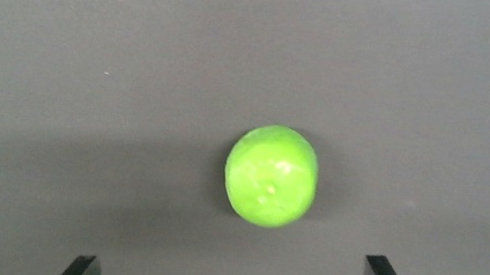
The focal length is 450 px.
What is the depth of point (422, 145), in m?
0.389
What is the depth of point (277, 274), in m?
0.416
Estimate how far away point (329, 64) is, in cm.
38.0
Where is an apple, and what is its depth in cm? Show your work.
Position in the image: (272, 175)
Endpoints: (271, 126), (271, 227)
Size in pixels = 227 − 126 = 101 px
Real size ≈ 7.8 cm
Depth = focal length × real size / size in pixels = 450 × 7.8 / 101 = 34.8 cm
